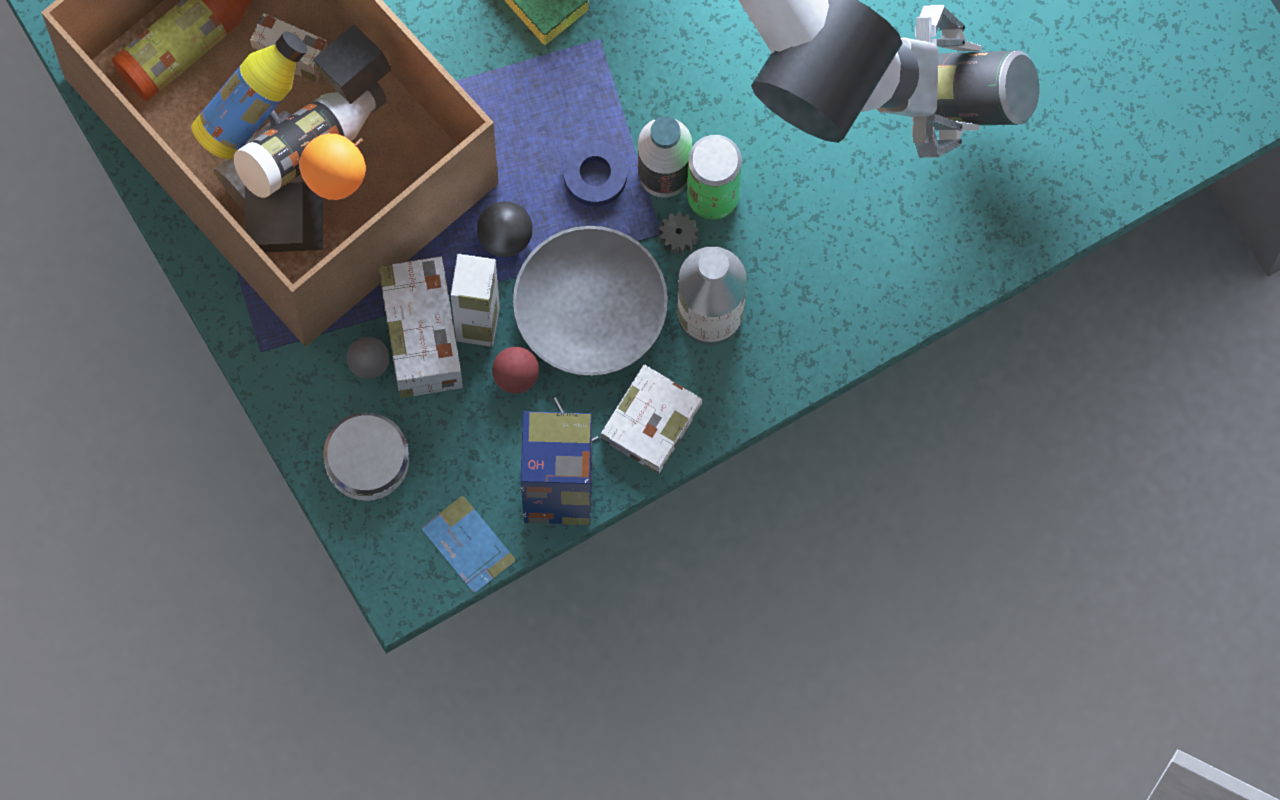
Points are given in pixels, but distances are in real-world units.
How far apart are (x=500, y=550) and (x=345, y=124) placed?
0.455 m

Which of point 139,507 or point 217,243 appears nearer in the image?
point 217,243

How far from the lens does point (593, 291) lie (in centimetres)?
536.4

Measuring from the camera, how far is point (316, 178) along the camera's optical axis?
204.37 inches

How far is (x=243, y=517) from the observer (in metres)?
5.982

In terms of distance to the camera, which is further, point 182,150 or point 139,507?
point 139,507

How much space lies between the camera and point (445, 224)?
536.9cm

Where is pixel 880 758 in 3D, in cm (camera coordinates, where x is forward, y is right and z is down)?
(592.0, 27.0, 40.2)

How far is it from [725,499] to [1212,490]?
0.553 meters

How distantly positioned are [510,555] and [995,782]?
85.1 cm

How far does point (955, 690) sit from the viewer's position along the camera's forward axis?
5.938m

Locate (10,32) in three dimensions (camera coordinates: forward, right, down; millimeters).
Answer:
(6115, -729, -426)

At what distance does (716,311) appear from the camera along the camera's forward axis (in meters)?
5.225

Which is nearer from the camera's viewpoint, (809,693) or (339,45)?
(339,45)

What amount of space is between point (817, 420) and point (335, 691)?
2.060ft

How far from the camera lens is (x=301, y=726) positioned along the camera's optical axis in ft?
19.444

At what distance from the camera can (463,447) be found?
533.2cm

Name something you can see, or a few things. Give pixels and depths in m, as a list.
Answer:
- box (420,327): 5.283 m
- bottle (294,133): 5.231 m
